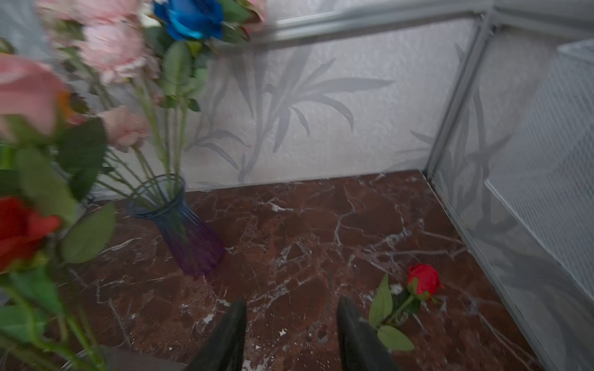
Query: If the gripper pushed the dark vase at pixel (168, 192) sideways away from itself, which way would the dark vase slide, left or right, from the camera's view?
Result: left
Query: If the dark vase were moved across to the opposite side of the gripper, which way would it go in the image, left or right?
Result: right
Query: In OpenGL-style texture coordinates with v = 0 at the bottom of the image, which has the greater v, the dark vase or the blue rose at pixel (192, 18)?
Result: the blue rose
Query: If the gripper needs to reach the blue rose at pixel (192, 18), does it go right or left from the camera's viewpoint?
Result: left
